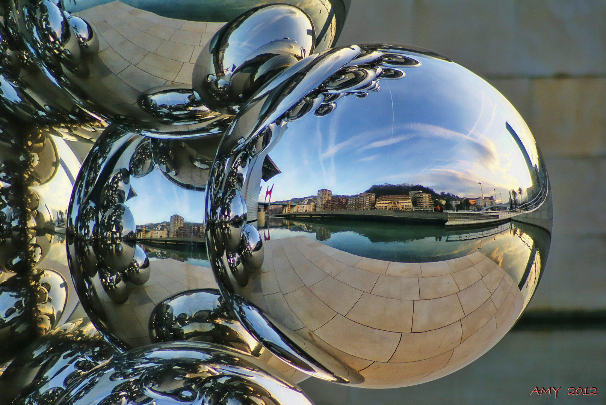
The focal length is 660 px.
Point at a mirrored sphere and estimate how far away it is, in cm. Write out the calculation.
Location: (378, 216)
Edge pixels: (238, 114), (517, 317)
Span in pixels = sqrt((517 - 238)**2 + (317 - 114)**2) = 345 px
True span ~ 100.0 cm
Distance from the camera = focal length * true span / span in pixels = 660 * 100.0 / 345 = 191.3 cm
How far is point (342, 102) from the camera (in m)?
1.90
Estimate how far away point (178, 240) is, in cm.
261.1
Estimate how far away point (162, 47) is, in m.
2.21
